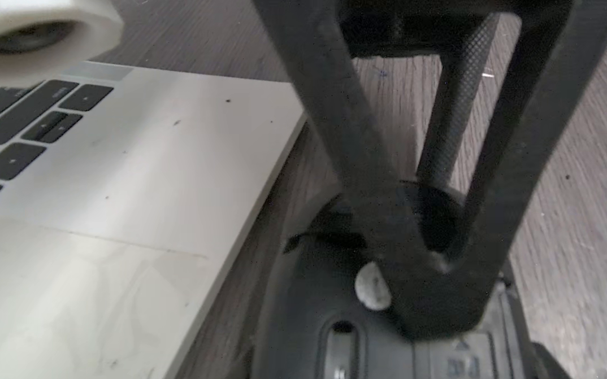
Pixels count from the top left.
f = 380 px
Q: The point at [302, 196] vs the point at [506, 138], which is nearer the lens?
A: point at [506, 138]
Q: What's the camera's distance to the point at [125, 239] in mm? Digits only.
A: 146
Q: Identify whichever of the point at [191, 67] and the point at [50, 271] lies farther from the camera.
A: point at [191, 67]
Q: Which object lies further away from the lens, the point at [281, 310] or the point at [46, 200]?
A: point at [46, 200]
